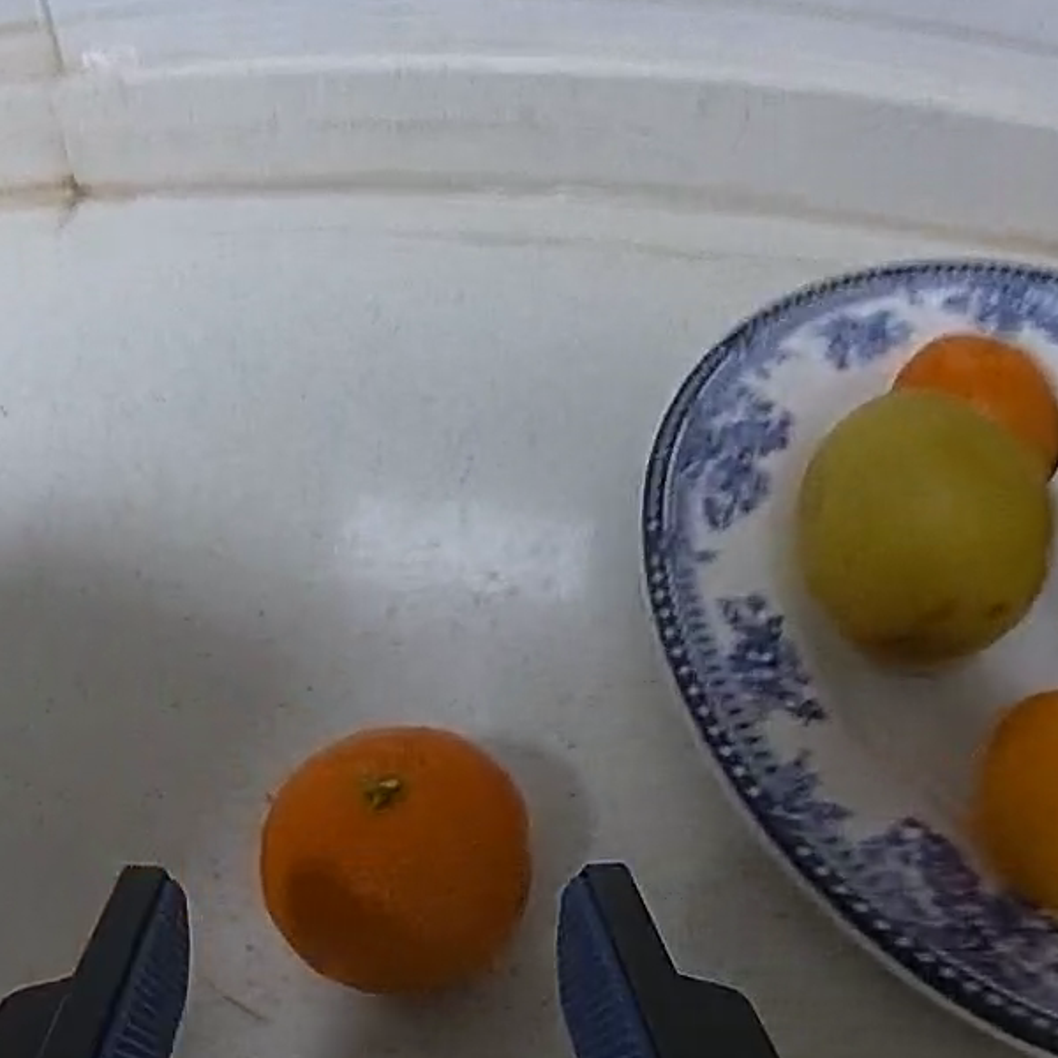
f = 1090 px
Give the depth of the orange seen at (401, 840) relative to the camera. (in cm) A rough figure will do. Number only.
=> 15
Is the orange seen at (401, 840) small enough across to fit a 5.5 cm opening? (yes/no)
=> yes
